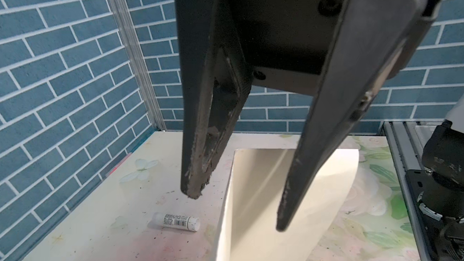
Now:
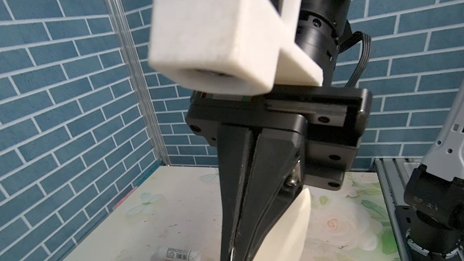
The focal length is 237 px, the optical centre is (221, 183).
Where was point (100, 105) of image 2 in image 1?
[86, 60]
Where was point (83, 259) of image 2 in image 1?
[77, 226]
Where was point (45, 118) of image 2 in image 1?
[24, 72]
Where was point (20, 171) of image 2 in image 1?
[0, 132]
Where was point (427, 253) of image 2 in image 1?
[440, 217]
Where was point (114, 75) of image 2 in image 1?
[101, 26]
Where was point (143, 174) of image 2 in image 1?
[137, 139]
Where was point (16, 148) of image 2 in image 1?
out of view
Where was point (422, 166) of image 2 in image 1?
[447, 122]
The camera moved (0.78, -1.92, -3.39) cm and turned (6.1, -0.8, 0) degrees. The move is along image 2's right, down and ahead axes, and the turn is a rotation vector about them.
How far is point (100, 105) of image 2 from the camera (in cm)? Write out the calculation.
Match in image 1: (86, 60)
Lens distortion: small, but non-square pixels can throw off triangulation
Depth ≈ 68.7 cm
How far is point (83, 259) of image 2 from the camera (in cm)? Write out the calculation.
Match in image 1: (77, 226)
Lens distortion: small, but non-square pixels can throw off triangulation
Depth ≈ 56.9 cm
